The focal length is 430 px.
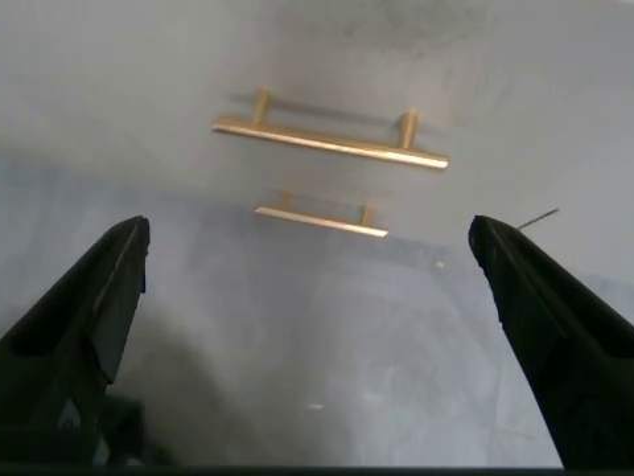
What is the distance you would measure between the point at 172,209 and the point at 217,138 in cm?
38.3

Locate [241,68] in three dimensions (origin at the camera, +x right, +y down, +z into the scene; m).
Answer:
(-0.043, -0.096, 0.241)

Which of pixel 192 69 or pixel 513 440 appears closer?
pixel 192 69

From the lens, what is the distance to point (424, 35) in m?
0.19

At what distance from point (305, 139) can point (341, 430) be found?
48.3 cm

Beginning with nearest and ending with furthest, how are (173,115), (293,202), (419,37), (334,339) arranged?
(419,37) → (173,115) → (293,202) → (334,339)

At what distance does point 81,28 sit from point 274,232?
0.48m

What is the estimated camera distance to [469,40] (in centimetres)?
19.3

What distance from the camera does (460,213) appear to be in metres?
0.42

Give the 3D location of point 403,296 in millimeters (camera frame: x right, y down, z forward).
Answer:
(130, 89, 672)

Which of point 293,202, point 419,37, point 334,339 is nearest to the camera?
point 419,37

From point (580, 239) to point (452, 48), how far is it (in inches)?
12.59

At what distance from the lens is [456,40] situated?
19.4 centimetres

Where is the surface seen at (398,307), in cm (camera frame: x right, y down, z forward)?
(12.2, 10.5, 67.0)

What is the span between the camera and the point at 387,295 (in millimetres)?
672

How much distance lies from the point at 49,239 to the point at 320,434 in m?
0.53

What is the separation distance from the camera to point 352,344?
0.66 meters

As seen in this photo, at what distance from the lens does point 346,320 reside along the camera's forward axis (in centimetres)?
66.5

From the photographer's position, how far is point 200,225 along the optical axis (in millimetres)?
687

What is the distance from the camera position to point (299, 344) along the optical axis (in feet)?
2.15

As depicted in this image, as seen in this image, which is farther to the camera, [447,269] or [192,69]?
[447,269]

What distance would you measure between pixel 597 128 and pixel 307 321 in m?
0.49
